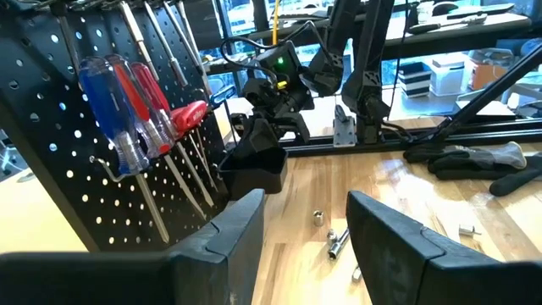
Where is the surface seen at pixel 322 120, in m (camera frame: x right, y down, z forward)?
(0.151, -0.107, 0.852)

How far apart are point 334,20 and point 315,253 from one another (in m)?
0.420

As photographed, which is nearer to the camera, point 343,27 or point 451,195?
point 451,195

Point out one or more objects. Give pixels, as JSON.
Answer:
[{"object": "small black cup", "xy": [255, 169]}]

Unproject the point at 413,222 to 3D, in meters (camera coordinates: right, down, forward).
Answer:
(0.039, 0.019, 0.075)

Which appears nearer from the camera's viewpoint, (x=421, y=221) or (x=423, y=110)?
(x=421, y=221)

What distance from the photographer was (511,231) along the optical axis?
378 millimetres

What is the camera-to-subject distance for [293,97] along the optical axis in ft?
1.730

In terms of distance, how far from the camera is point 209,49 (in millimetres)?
3322

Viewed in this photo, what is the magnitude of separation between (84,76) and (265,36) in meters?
0.798

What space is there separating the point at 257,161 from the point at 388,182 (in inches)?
10.12

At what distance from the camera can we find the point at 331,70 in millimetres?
528

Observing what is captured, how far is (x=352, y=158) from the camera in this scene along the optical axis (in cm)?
62.8

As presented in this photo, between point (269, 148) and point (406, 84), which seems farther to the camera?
point (406, 84)

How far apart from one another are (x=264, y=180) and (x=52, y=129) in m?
0.295

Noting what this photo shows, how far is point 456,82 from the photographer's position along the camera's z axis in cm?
265.5

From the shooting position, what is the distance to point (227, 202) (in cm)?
54.3

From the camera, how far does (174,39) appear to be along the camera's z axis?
1.195 feet
